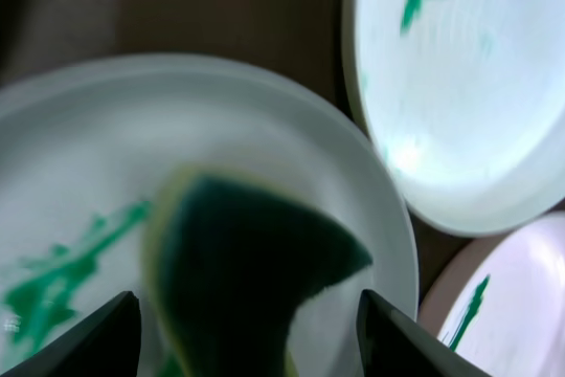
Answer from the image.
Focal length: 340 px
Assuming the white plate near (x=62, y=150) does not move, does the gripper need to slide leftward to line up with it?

yes

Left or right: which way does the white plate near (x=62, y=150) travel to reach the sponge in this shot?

right

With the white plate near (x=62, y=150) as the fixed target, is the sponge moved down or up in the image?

up

